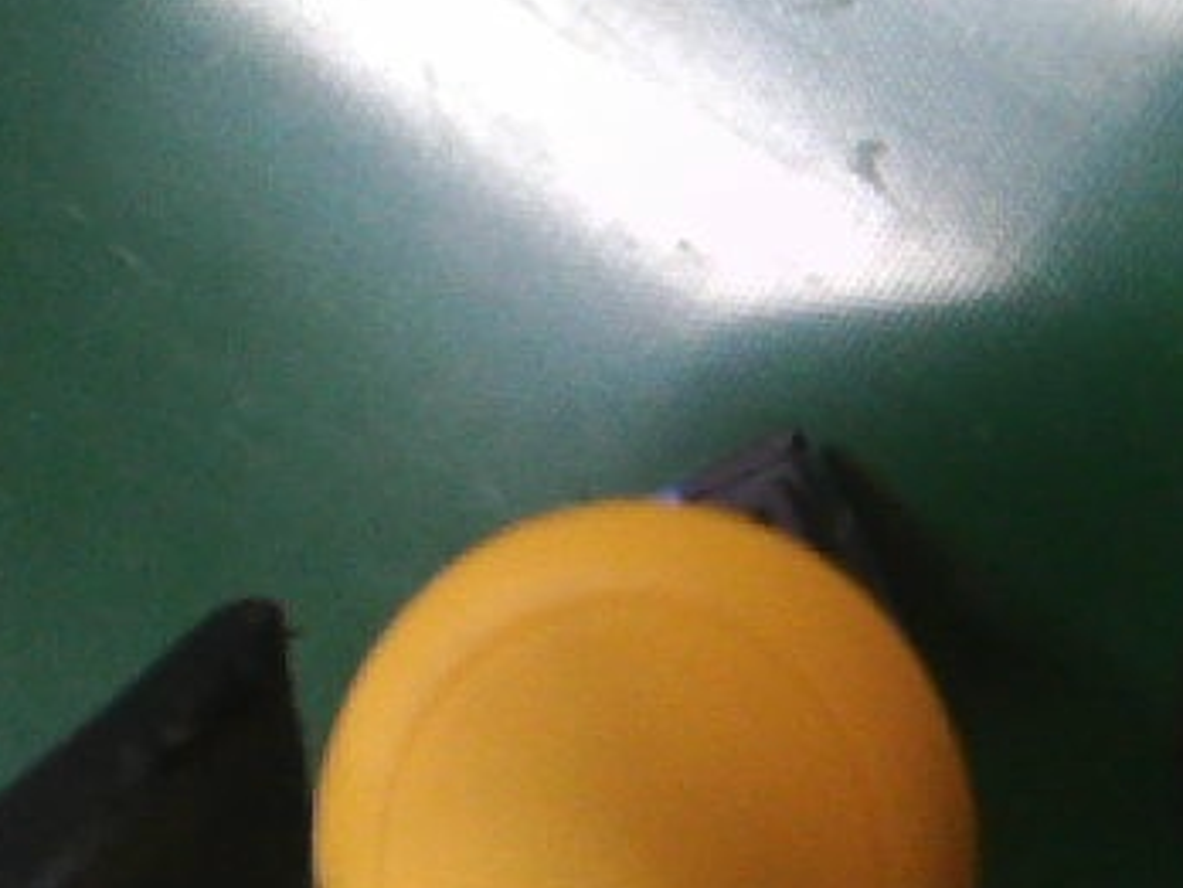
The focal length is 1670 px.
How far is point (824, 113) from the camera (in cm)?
17.4
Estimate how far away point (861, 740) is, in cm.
9.5
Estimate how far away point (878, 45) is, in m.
0.174
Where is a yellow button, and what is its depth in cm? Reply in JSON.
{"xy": [644, 808], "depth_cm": 9.3}
